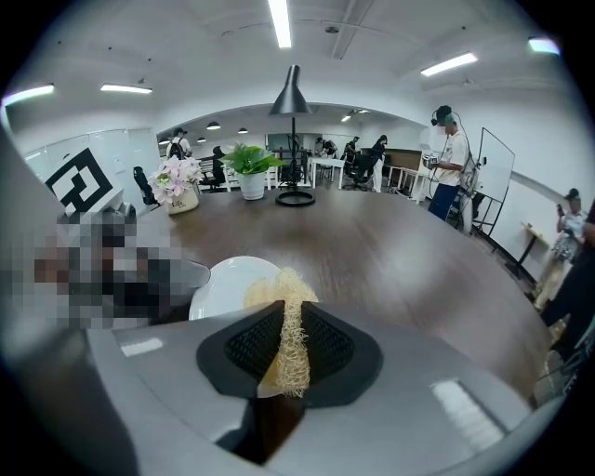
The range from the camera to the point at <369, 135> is four hundred one centimetres.
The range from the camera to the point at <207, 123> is three hundred twenty-seven centimetres.
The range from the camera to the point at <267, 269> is nineteen centimetres.
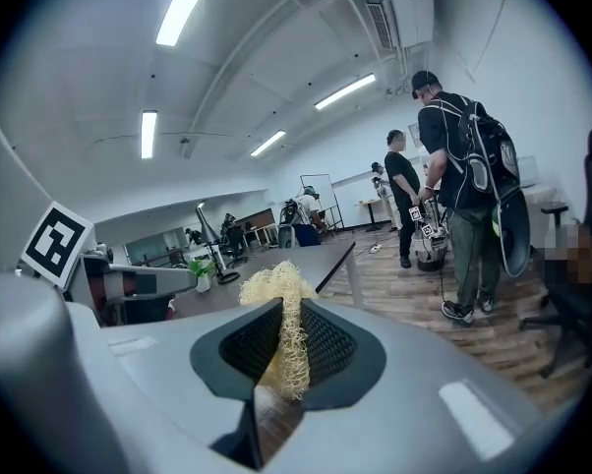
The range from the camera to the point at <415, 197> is one hundred twenty-five centimetres.
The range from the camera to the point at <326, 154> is three hundred fifty-seven centimetres.
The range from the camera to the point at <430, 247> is one hundred twenty-two centimetres.
